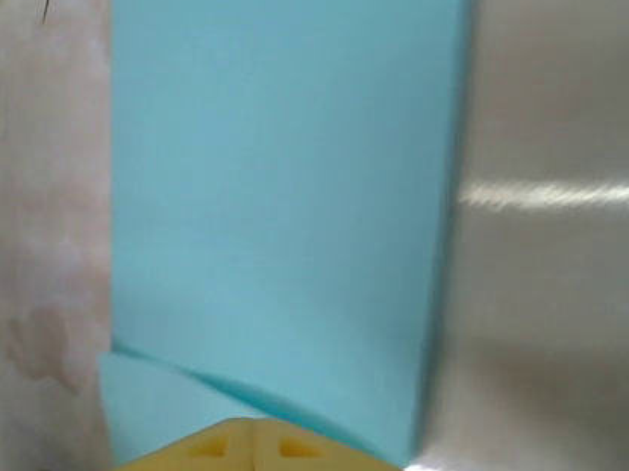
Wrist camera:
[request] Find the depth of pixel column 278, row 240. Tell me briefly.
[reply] From the viewpoint of this photo, pixel column 278, row 240 is 13.0cm away.
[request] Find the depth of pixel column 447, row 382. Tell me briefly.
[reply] From the viewpoint of this photo, pixel column 447, row 382 is 11.2cm away.
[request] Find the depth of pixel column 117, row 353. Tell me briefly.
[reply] From the viewpoint of this photo, pixel column 117, row 353 is 16.8cm away.
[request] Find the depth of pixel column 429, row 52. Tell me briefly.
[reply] From the viewpoint of this photo, pixel column 429, row 52 is 10.7cm away.
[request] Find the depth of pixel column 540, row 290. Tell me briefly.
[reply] From the viewpoint of this photo, pixel column 540, row 290 is 10.1cm away.
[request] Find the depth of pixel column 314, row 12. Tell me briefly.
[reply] From the viewpoint of this photo, pixel column 314, row 12 is 11.9cm away.
